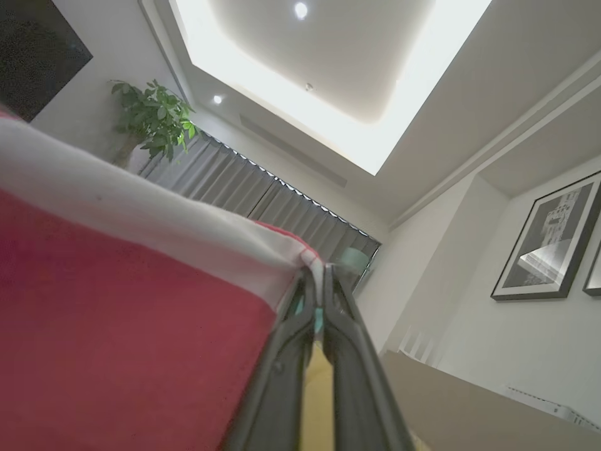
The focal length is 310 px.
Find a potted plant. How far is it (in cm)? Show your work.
Pixel: (156, 124)
Edge pixels: (153, 80), (155, 155)
Size in pixels = sqrt((155 - 153)^2 + (155 - 80)^2) = 75 px
Real size ≈ 73.9 cm
Distance from the camera = focal length * real size / size in pixels = 310 * 73.9 / 75 = 305.5 cm
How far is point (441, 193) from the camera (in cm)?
253.9
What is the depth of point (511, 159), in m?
1.70
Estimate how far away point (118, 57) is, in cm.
259.3
